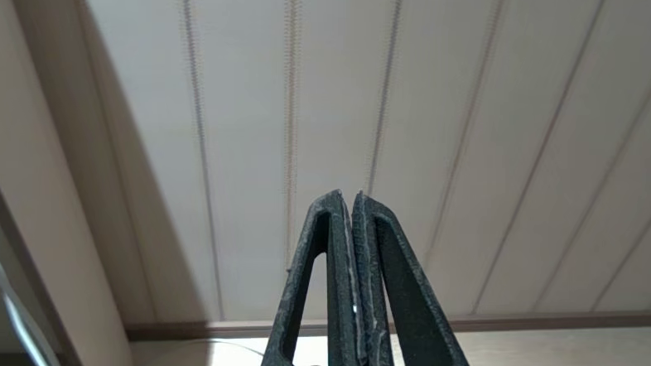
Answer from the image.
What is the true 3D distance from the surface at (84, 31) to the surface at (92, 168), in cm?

My estimate is 20 centimeters.

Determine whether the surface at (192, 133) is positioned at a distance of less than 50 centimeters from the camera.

No

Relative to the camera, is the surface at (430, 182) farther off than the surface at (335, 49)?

Yes

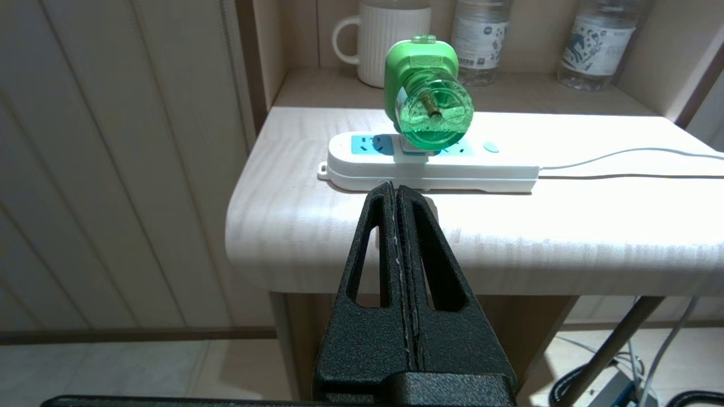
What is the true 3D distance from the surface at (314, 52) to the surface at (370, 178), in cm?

My estimate is 31 centimeters.

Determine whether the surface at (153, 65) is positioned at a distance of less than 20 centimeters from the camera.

No

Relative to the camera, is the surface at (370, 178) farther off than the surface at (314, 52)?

No

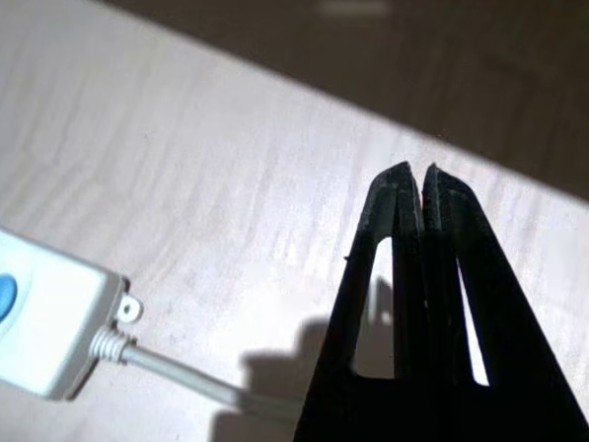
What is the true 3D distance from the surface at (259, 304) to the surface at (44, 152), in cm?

My estimate is 12 centimeters.

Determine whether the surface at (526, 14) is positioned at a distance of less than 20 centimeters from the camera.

No

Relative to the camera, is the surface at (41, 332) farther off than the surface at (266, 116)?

No

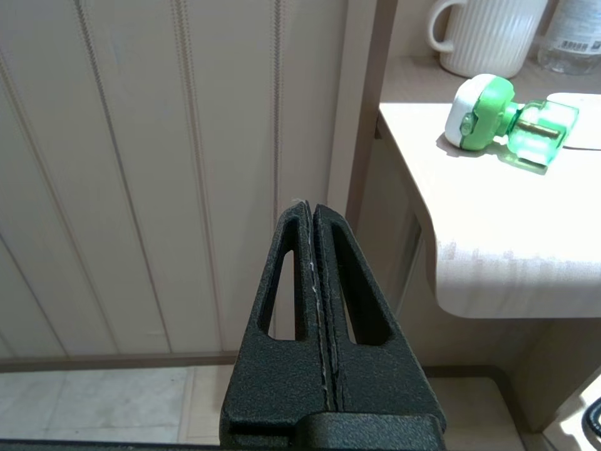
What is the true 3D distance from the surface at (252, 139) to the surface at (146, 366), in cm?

My estimate is 63 centimeters.

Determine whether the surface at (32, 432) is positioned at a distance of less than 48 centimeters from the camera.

No

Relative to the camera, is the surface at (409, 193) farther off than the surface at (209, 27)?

No

